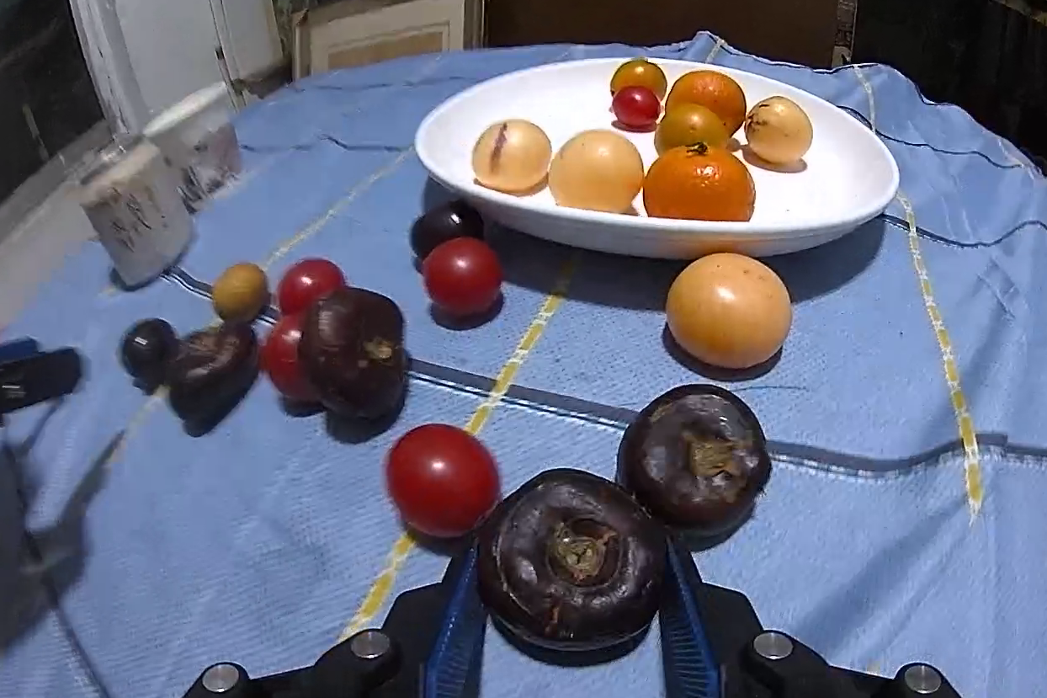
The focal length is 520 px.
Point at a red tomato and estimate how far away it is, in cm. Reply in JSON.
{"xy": [443, 479], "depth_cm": 12.3}
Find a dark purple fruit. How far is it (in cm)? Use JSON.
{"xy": [571, 559], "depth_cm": 11.0}
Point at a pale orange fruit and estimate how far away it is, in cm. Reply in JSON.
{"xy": [727, 311], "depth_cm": 15.5}
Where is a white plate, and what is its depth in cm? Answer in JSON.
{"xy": [824, 180], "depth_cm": 24.0}
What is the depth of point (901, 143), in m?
0.308
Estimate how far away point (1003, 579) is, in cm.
11.3
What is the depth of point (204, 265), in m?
0.246
